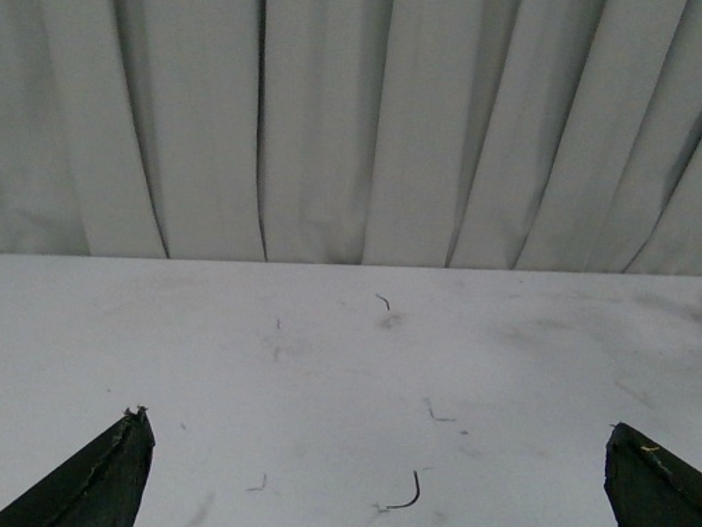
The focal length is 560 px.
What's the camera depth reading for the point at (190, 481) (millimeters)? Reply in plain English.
Maybe 391 millimetres.
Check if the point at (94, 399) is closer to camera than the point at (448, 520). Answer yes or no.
No
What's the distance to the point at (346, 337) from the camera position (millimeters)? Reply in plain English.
Approximately 568 millimetres.
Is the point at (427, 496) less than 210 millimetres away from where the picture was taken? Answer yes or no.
No
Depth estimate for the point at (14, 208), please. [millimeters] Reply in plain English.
651 millimetres or so.
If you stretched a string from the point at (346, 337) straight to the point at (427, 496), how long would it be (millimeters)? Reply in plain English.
That's roughly 204 millimetres.
